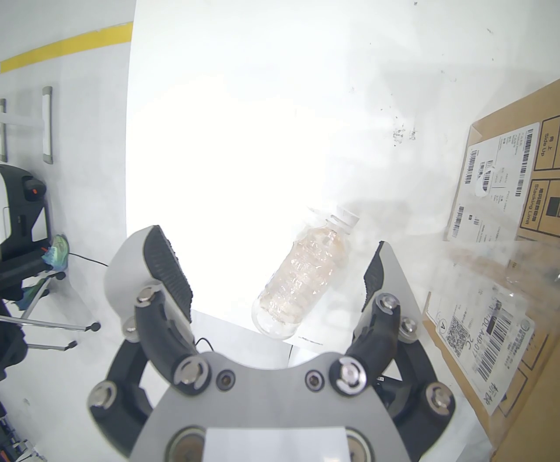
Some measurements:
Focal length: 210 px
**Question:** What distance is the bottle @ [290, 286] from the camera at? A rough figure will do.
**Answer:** 29 centimeters, roughly.

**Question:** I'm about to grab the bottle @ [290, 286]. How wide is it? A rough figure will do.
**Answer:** Somewhere near 7 centimeters.

